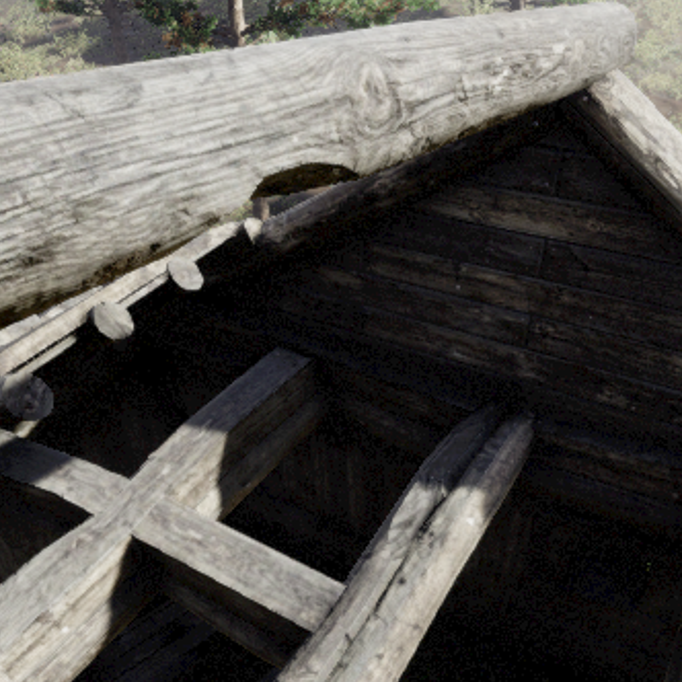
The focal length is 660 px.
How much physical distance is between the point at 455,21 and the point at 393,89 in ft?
2.39

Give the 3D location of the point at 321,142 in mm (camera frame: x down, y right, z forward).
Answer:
(-568, -54, 2062)

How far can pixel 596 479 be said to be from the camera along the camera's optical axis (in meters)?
5.30

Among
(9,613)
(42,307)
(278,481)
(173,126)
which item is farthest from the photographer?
(278,481)

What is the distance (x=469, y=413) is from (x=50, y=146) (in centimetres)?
457

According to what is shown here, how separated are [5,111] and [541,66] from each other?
8.51ft

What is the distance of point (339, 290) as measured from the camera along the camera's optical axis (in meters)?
6.01

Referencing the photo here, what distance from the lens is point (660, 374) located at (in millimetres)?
4788

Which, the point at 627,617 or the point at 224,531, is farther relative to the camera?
the point at 627,617

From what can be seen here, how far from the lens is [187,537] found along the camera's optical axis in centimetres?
442

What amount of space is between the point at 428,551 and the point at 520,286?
215 cm

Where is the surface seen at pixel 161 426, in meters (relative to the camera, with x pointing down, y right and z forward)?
(1.17, -2.35, 8.63)

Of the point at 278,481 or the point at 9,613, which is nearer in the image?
the point at 9,613

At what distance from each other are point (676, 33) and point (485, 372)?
75.0 feet

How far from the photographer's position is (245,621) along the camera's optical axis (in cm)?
432

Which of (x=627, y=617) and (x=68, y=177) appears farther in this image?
(x=627, y=617)

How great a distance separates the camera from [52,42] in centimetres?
2460

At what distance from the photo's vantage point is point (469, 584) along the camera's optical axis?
728 centimetres

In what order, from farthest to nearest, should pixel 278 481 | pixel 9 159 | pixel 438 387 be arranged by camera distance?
1. pixel 278 481
2. pixel 438 387
3. pixel 9 159

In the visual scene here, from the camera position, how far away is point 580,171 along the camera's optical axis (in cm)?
455

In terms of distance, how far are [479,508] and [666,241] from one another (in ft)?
7.20

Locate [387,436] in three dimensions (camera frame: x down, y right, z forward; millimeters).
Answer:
(965, 455, 6337)

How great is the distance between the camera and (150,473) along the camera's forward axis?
494 centimetres
